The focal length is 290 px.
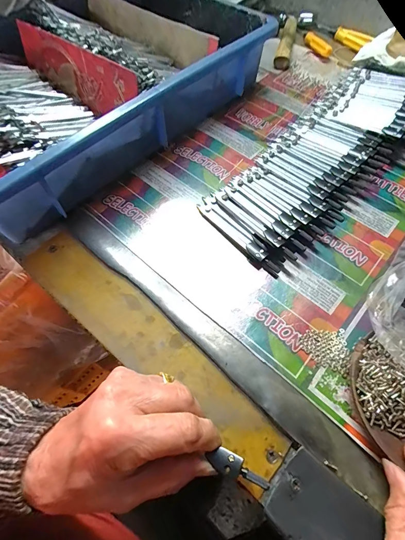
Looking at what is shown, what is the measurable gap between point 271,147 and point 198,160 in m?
0.091

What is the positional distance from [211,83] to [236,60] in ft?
0.135

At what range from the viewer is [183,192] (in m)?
0.333

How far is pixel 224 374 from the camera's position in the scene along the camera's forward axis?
0.773 feet

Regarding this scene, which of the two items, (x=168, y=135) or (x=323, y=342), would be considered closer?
(x=323, y=342)

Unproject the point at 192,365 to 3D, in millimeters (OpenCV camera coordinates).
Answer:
(-8, 79, 240)

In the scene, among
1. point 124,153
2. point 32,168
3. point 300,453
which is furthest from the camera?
point 124,153

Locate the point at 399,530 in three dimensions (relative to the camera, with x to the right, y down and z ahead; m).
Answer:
(0.112, 0.148, 0.165)

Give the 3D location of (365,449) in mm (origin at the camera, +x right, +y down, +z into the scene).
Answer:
(117, 129, 209)

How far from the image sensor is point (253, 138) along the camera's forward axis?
1.236 feet

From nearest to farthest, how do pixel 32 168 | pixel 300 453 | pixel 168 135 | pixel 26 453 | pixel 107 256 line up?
1. pixel 26 453
2. pixel 300 453
3. pixel 32 168
4. pixel 107 256
5. pixel 168 135

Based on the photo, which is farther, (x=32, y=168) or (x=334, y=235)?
(x=334, y=235)

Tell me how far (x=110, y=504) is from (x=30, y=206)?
0.243m

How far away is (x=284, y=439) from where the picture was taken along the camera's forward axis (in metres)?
0.214

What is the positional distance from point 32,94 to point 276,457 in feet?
1.569

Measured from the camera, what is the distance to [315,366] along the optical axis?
0.786 ft

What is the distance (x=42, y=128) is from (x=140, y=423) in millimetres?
334

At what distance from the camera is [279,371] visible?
9.30 inches

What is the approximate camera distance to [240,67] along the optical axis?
364 millimetres

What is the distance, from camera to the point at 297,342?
0.818 ft

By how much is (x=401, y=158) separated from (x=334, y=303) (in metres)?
0.223

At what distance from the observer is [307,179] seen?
321 millimetres

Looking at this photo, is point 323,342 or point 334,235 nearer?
point 323,342
